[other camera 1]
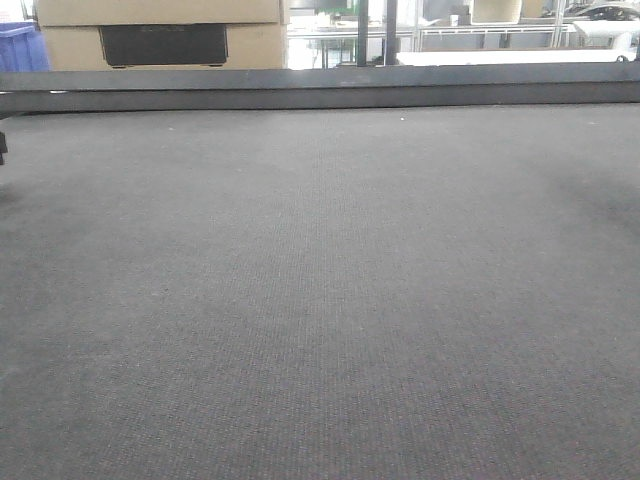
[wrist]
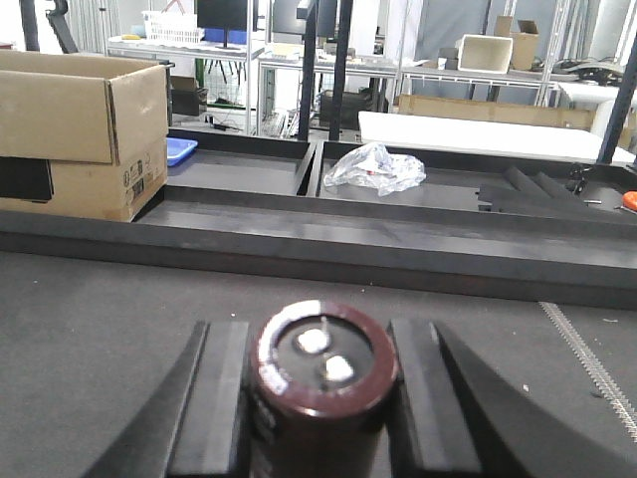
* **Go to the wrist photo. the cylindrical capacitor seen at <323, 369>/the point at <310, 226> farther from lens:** point at <310, 226>
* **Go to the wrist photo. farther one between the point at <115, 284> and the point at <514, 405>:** point at <115, 284>
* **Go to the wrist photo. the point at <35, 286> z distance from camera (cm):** 78.0
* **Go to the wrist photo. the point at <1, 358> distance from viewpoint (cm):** 62.3
